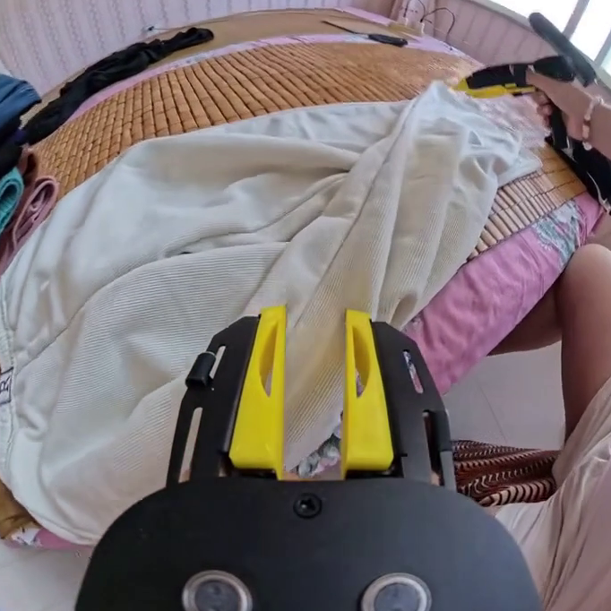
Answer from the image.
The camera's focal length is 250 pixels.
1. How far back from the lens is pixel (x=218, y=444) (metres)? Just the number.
0.063
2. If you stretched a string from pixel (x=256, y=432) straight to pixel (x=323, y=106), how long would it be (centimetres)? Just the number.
48.4
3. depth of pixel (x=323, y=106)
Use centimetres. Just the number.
35.9
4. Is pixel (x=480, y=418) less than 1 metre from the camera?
Yes
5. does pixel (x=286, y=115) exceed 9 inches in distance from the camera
Yes
